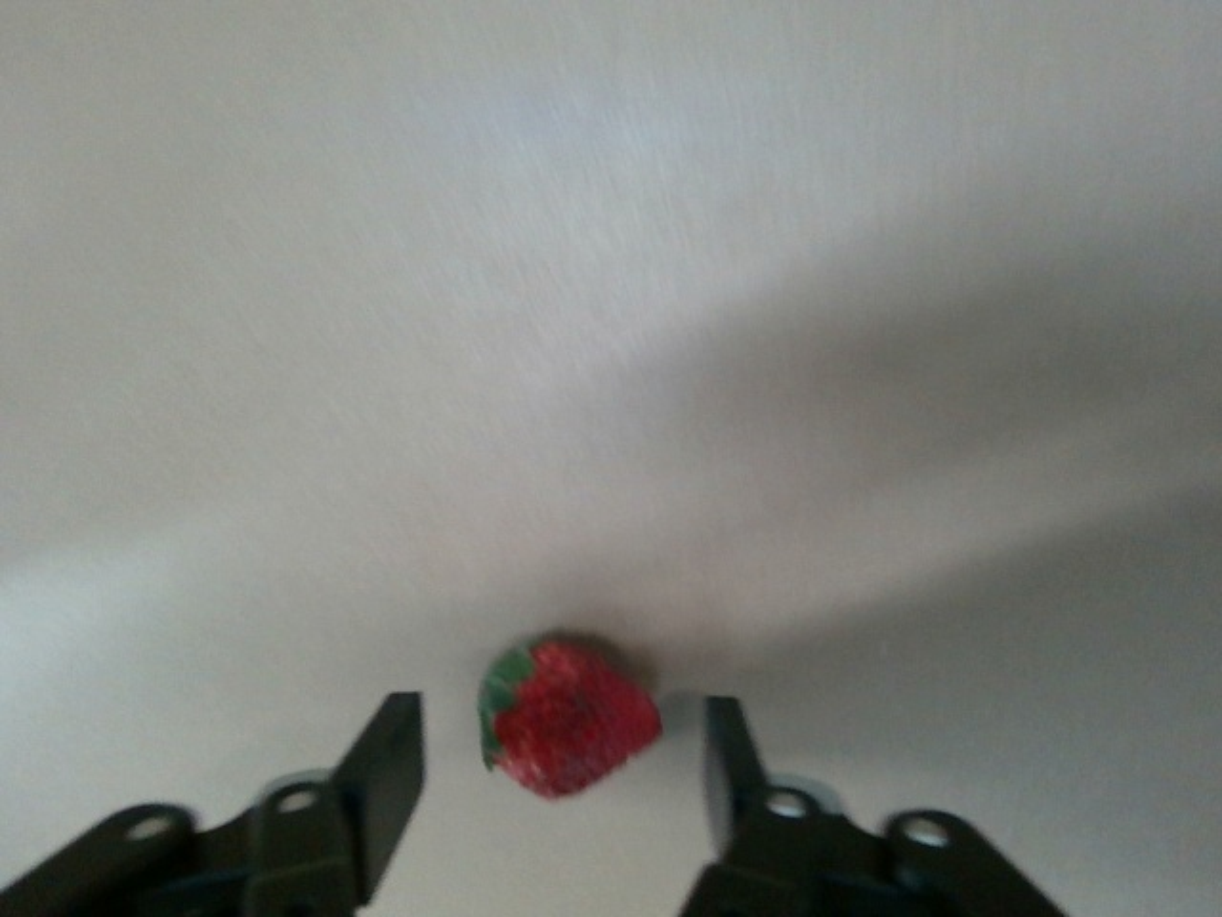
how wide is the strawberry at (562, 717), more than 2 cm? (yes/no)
Yes.
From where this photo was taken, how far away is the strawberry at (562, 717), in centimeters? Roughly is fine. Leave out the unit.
16
